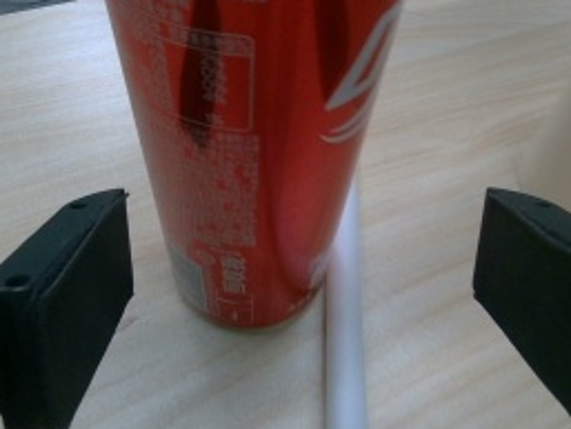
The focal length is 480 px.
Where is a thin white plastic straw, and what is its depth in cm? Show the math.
Location: (343, 341)
Edge pixels: (325, 314), (361, 314)
Apparent span = 361 − 325 = 36 px
True span ≈ 1.2 cm
Distance from the camera = focal length × true span / apparent span = 480 × 1.2 / 36 = 16.0 cm
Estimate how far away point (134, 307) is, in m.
0.170
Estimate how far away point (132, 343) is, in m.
0.162
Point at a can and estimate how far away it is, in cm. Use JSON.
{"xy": [265, 107], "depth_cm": 8.3}
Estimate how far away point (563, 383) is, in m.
0.075
